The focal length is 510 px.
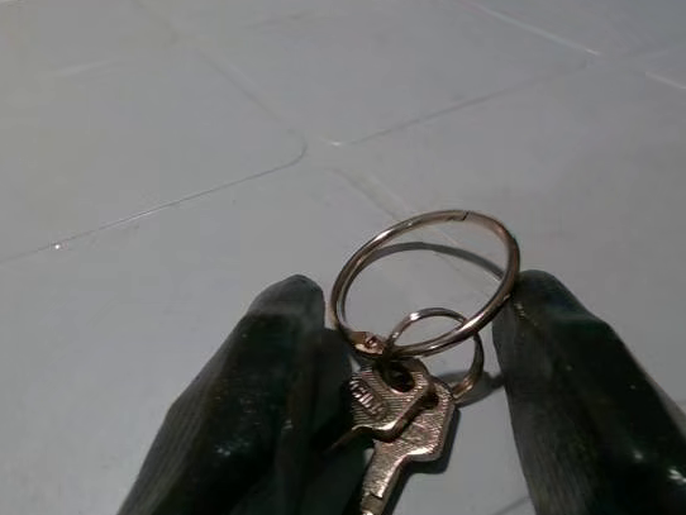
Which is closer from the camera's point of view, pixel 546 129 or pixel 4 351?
pixel 4 351

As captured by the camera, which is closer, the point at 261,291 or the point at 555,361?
the point at 555,361

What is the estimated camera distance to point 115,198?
148 mm

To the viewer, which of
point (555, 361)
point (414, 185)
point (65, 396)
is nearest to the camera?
point (555, 361)

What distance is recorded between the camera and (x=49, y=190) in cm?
15.3

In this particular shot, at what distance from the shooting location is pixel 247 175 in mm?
151

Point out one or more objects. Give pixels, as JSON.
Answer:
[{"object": "ring", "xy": [425, 277]}]

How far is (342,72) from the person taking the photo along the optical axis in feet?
0.623

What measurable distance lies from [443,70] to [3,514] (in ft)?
0.583

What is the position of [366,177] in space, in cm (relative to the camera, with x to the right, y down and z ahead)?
(0.7, -2.3, 14.7)

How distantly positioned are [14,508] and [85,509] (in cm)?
1.2

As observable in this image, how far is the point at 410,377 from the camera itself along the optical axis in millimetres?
96

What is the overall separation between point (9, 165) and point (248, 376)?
0.460ft

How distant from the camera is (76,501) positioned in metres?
0.089

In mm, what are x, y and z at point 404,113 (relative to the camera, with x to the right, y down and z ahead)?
(20, -48, 169)

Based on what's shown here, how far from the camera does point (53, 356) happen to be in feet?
0.365

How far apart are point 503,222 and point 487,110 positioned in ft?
0.183

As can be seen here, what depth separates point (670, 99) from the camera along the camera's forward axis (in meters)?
0.169
